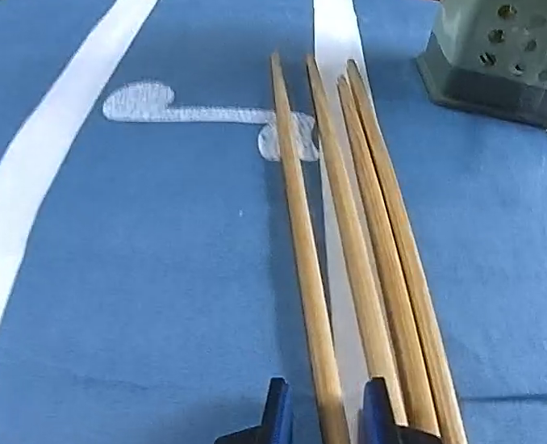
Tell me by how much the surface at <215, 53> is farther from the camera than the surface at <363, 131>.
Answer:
About 0.047 metres.
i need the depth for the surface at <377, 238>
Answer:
About 0.172 metres.
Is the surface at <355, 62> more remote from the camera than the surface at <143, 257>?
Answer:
Yes.
